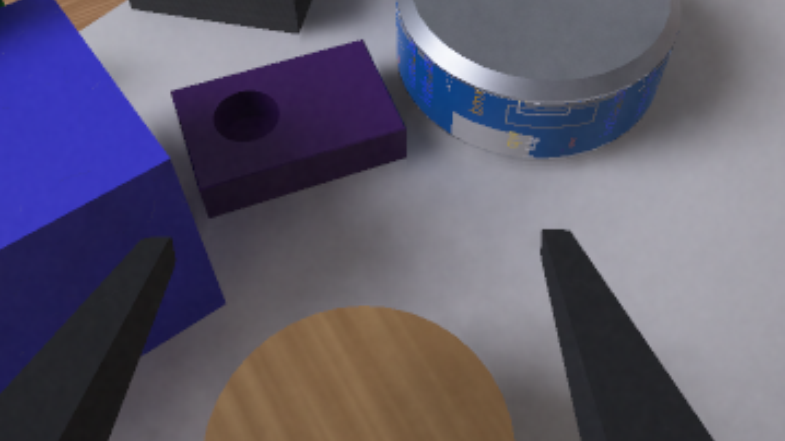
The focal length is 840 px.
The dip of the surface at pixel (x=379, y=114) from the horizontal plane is 0°.
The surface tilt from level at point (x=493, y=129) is 90°.
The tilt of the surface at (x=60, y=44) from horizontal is 0°.
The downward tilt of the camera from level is 58°.
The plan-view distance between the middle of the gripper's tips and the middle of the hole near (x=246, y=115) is 92 mm.
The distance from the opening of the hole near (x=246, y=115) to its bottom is 12 mm.
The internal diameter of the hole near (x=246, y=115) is 19 mm.
